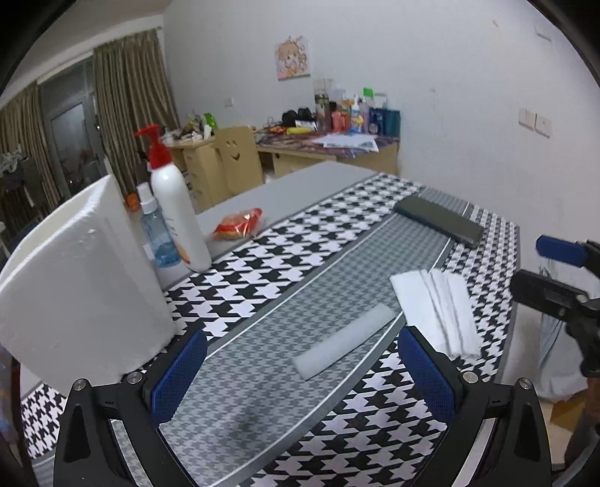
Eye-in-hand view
> Less than 3 in between the lens and the grey-white foam strip at pixel <345, 339>?
1: No
2: Yes
1
> Range to the dark phone at pixel <439, 221>?
1: 12.6 in
2: 23.0 in
1
> Estimate how far from the lens the orange snack packet at pixel <240, 223> is.
1: 13.2 in
2: 6.4 in
1
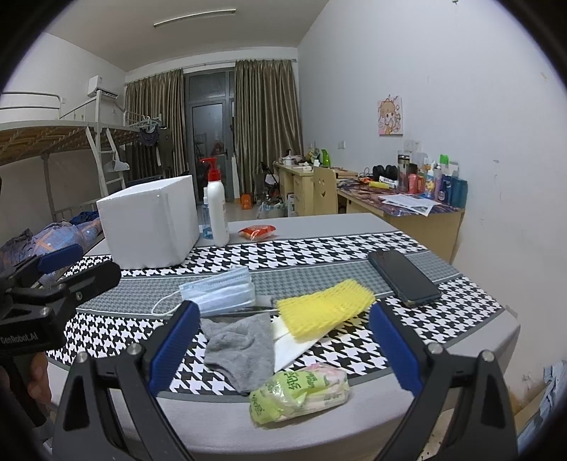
> Less than 40 in between the lens and the white pump bottle at pixel <217, 209>?
1: No
2: Yes
2
> Range to the green tissue pack at pixel <301, 394>?
1: 1.7 in
2: 5.6 in
3: 3.1 in
2
> Estimate how far from the lens the spot at pixel <426, 90> is.
1: 257.1 in
2: 33.4 in
3: 66.0 in
4: 130.2 in
2
